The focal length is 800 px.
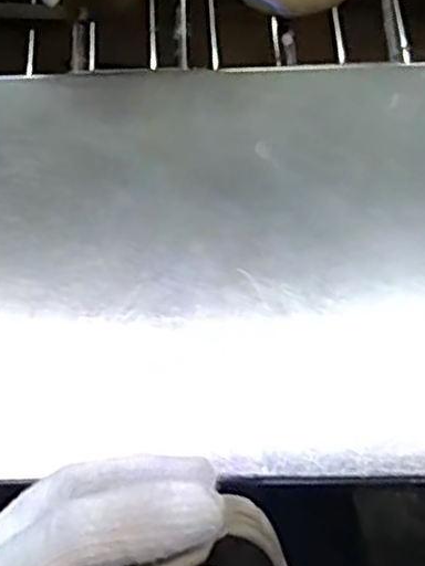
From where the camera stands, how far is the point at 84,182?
45.6cm

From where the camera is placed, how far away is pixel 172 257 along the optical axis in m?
0.441

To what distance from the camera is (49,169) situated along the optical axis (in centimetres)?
45.7

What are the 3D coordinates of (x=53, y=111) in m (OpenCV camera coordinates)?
(-0.096, -0.104, 0.468)

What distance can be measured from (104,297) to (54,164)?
0.290 ft

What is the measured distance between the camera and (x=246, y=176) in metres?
0.455

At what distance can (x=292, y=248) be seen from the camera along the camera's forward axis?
0.442m

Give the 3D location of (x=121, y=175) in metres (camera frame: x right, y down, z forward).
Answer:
(-0.053, -0.063, 0.458)

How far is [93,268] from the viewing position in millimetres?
438

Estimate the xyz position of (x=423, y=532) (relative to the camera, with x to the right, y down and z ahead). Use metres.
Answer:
(0.261, 0.308, 1.116)

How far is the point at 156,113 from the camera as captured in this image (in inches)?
18.51

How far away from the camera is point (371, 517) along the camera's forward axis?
112.0 cm

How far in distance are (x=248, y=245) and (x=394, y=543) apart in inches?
30.73

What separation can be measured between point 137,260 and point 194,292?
0.036 metres

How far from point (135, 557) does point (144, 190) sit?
0.222 m

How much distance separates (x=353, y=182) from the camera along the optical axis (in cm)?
45.6

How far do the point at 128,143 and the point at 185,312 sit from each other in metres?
0.108

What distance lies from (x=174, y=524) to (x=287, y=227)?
20.1cm
